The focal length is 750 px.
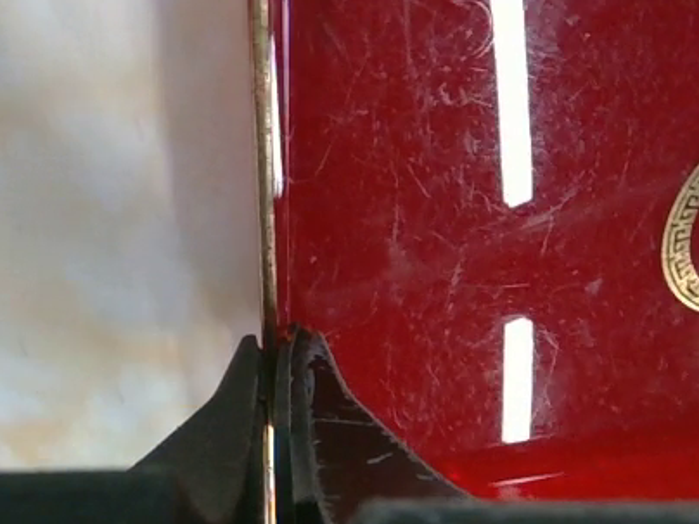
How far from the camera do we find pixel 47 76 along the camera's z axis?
0.12 meters

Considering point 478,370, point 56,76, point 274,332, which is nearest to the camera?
point 56,76

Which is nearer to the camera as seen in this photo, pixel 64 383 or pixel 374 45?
pixel 374 45

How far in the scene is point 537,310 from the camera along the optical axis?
0.17 m

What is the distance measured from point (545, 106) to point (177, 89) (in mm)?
70

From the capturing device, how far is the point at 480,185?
0.498ft

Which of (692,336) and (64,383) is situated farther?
(692,336)

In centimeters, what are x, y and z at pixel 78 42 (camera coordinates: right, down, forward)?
(-4.5, -3.6, 11.9)

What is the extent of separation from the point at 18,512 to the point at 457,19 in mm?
120

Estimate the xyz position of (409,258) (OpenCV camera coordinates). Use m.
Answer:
(0.012, -0.001, 0.156)

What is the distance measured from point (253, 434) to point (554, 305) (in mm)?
98

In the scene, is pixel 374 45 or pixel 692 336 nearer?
pixel 374 45

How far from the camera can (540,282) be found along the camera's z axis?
16.9cm

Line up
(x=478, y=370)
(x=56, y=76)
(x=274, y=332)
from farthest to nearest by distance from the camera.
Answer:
(x=478, y=370) > (x=274, y=332) > (x=56, y=76)

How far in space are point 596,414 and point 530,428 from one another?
0.058 feet

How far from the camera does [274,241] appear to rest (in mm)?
140

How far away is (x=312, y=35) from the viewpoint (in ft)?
0.42

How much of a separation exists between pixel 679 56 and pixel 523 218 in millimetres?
42

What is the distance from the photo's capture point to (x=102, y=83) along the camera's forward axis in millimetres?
124

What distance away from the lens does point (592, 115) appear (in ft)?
0.49

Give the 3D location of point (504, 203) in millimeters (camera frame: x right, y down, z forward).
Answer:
(31, -12, 155)

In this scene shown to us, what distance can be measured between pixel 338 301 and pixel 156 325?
0.125 feet

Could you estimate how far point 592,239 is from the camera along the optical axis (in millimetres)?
166
